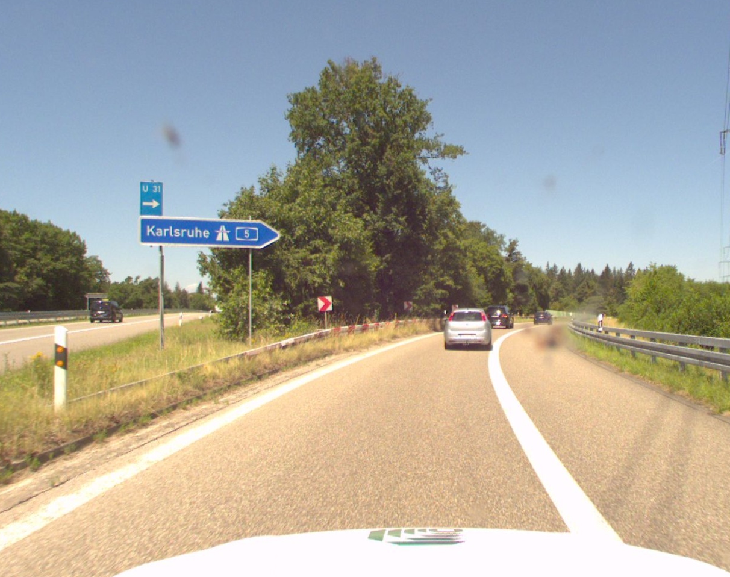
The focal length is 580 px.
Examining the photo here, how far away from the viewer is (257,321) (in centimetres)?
2065

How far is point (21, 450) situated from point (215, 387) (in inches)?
172

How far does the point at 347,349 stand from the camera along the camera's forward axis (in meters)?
18.6

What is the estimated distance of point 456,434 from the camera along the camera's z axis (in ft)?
21.9

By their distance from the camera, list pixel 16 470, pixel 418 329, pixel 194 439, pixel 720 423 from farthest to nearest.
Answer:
pixel 418 329 → pixel 720 423 → pixel 194 439 → pixel 16 470

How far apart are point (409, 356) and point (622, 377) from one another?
244 inches

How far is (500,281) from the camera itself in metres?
78.5

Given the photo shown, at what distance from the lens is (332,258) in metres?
25.6

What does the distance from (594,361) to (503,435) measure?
10.4 meters

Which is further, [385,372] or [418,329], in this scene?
[418,329]

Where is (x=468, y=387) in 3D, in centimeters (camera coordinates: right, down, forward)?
(190, 177, 1036)

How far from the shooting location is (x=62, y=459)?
5719 mm

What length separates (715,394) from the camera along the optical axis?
28.2 feet

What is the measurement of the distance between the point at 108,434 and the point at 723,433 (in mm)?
7067

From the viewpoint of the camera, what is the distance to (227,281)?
21788 mm

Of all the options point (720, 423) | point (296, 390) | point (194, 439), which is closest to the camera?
point (194, 439)

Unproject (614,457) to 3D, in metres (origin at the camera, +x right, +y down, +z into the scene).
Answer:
(2.48, 1.66, 5.59)

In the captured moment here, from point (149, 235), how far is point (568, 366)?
1220 centimetres

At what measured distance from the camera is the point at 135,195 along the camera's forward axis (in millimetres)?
17423

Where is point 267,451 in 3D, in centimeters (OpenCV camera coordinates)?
(-96, 163, 596)

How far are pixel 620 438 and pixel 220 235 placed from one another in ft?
45.4

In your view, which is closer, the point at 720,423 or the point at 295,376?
the point at 720,423

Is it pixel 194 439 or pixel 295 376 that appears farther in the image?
pixel 295 376
